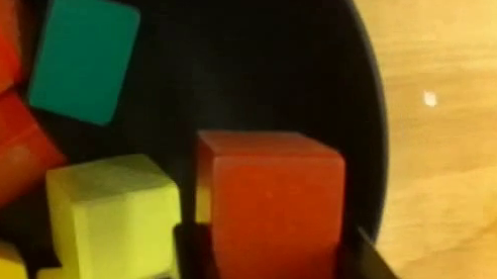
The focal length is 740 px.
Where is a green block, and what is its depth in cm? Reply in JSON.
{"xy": [86, 54], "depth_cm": 20.1}
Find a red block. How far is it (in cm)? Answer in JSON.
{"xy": [277, 231], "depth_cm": 15.6}
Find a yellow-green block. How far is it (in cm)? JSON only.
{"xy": [119, 237], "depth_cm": 21.0}
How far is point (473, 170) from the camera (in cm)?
27.3
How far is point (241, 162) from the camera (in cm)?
15.3
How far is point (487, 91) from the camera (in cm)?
26.5
